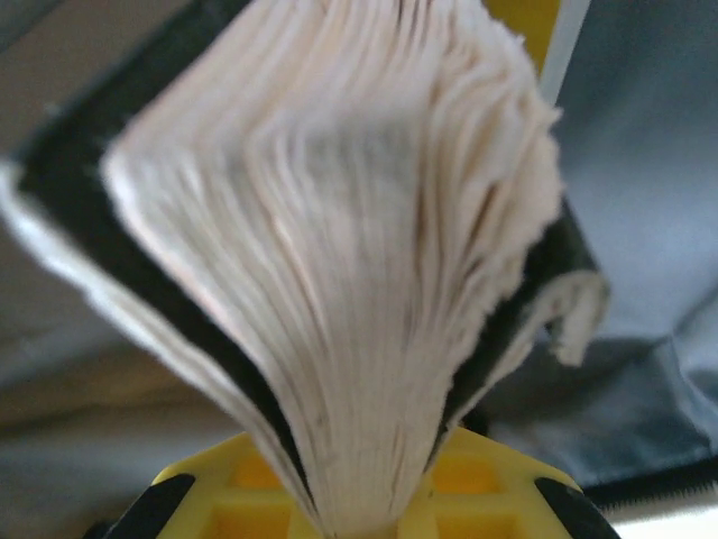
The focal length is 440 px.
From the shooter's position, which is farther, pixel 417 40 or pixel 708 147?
pixel 708 147

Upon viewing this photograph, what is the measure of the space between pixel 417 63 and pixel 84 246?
0.152 ft

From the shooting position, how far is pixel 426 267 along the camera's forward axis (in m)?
0.052

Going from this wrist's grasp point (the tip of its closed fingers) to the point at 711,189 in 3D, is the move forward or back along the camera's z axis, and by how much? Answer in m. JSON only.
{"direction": "forward", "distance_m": 0.048}

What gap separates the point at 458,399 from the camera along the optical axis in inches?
2.27

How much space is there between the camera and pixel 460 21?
0.192 ft

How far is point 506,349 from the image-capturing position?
59mm

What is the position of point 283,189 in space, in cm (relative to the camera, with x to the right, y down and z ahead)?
(-0.8, -0.9, 4.9)

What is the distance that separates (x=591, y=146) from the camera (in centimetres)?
15.3

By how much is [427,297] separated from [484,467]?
0.031 m

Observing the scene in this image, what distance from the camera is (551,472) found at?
6.5cm

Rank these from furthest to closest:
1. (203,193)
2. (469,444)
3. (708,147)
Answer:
1. (708,147)
2. (469,444)
3. (203,193)

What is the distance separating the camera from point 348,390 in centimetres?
5.2

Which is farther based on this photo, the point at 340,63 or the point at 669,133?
the point at 669,133

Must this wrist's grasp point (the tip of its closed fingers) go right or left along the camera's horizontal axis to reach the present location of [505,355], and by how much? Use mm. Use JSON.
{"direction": "right", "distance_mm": 18}

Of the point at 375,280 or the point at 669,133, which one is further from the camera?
the point at 669,133

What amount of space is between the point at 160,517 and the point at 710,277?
18.1 cm

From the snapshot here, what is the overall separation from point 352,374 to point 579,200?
140mm

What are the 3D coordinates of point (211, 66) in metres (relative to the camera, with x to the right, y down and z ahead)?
(-0.018, -0.025, 0.055)

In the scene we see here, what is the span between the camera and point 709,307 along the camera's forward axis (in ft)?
0.503

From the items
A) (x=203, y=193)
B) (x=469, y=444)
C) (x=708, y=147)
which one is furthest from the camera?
(x=708, y=147)

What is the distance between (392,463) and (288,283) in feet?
0.086

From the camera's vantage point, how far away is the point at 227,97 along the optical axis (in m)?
0.052

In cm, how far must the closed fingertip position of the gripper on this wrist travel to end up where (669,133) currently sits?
13.7

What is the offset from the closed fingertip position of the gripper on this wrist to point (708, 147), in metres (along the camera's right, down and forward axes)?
(0.111, -0.072, 0.045)

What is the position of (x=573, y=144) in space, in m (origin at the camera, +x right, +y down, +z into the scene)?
(0.077, -0.044, 0.155)

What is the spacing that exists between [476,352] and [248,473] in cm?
3.7
